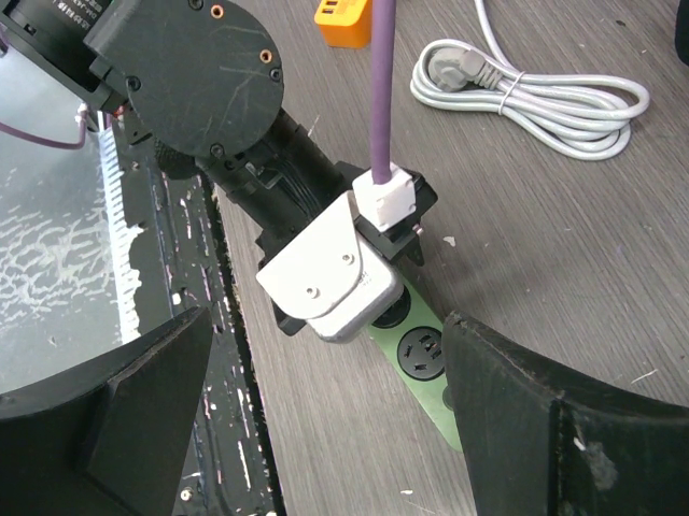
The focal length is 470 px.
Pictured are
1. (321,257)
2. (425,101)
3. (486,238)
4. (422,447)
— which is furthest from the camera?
(425,101)

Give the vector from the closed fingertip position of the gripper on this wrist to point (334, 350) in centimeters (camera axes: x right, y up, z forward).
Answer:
(-0.1, -5.4, 22.2)

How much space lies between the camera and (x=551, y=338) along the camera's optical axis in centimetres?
31.4

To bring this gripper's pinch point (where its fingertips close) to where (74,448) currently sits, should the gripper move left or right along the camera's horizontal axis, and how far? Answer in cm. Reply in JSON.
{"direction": "left", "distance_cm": 3.5}

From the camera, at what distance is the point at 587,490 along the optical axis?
0.066 m

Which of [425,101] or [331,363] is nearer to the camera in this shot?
[331,363]

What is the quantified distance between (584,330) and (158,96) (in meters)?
0.286

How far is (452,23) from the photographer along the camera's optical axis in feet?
1.371

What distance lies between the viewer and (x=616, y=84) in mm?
330

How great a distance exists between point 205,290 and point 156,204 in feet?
0.410

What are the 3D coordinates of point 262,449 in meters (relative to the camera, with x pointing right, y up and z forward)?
(-0.066, -0.154, 0.369)

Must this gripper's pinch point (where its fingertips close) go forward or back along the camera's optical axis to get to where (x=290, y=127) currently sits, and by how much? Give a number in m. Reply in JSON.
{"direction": "forward", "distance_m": 0.101}

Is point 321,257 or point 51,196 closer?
point 321,257

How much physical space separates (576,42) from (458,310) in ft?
0.757

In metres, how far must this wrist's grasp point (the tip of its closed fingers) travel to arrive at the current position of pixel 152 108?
0.098

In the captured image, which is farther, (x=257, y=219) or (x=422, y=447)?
(x=422, y=447)

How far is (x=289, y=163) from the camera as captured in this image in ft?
0.807

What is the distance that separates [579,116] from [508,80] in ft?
0.213

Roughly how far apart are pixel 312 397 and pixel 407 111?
0.255 meters

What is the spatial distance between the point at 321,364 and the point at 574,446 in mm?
312

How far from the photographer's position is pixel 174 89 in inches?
6.50

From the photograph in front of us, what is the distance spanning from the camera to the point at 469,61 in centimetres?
35.6

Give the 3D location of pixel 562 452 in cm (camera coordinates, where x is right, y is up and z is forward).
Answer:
(3.4, -3.0, 7.3)

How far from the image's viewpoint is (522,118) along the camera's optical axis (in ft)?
1.162

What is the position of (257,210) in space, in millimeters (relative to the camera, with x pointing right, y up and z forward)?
(-48, 26, 255)

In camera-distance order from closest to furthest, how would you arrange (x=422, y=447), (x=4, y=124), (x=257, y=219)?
1. (x=257, y=219)
2. (x=422, y=447)
3. (x=4, y=124)

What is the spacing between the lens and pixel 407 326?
0.324m
